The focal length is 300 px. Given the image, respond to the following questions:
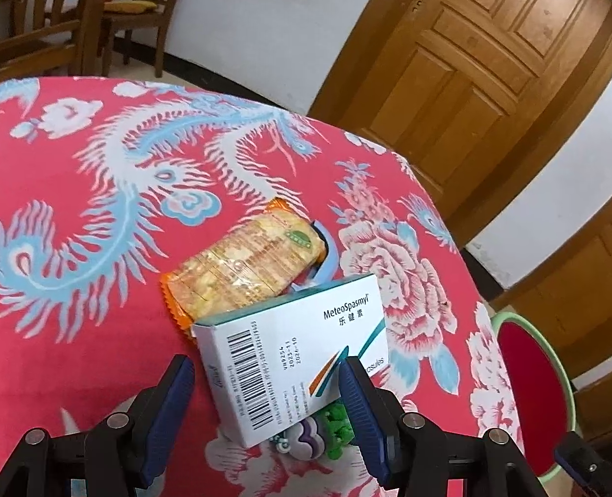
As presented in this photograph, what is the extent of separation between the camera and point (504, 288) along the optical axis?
4.381ft

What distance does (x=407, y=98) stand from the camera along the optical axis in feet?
4.271

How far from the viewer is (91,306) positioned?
11.1 cm

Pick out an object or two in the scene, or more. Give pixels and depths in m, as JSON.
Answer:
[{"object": "red flowered tablecloth", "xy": [46, 340], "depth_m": 0.090}, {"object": "small green toy", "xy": [338, 430], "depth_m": 0.111}, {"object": "orange snack packet", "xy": [242, 261], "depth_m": 0.139}, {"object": "white medicine box", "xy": [296, 354], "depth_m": 0.110}]

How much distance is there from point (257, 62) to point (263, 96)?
7.33 inches

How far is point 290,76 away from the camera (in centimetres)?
129.5

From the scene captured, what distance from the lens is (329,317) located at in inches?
4.88

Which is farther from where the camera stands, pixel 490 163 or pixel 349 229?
pixel 490 163

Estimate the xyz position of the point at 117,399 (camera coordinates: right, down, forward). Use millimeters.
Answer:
(-75, 60, 93)

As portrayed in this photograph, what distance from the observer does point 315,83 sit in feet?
4.183

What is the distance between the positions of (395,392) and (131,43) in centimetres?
221.4

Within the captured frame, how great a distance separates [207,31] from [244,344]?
1.764 m

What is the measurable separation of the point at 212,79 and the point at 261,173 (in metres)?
1.575

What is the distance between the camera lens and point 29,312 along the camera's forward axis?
0.092 metres

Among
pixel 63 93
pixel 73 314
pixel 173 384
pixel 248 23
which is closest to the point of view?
pixel 173 384

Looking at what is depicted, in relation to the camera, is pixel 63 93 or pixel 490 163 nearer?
pixel 63 93

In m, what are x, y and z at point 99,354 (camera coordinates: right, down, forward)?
(-0.087, 0.043, 0.100)

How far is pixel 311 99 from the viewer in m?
1.328
